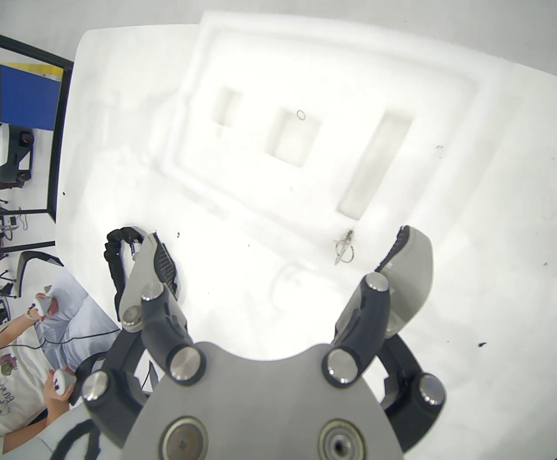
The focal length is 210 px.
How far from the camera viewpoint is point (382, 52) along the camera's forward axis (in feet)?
0.536

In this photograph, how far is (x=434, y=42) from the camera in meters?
0.142

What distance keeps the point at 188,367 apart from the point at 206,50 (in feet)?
1.040

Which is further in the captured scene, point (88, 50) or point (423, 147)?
point (88, 50)

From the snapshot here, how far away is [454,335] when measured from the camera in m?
0.189

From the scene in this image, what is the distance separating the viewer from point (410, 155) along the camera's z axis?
0.541 feet

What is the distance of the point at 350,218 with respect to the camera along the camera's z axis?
0.629 feet

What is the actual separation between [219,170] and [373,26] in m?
0.201

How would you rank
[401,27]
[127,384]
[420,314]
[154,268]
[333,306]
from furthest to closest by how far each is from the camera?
1. [333,306]
2. [420,314]
3. [401,27]
4. [154,268]
5. [127,384]

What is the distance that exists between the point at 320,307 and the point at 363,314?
0.191 meters

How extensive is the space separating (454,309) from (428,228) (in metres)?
0.083

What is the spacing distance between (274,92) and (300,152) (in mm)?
71

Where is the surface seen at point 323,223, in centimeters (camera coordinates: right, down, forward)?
(5.1, 0.0, 20.2)

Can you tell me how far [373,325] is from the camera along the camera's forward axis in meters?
0.069

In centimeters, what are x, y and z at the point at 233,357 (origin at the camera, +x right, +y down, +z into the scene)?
(-1.1, 4.0, 6.0)

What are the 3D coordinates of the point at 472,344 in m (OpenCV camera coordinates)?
(0.195, 0.117, 0.182)

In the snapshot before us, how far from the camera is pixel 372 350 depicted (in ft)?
0.209

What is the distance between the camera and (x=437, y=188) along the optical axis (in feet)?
0.573

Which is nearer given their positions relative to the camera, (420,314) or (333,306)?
(420,314)

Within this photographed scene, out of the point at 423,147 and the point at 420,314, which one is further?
the point at 420,314

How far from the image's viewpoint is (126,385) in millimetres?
68

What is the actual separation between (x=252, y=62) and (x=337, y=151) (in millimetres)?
138

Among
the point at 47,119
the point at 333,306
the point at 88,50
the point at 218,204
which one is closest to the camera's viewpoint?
the point at 333,306
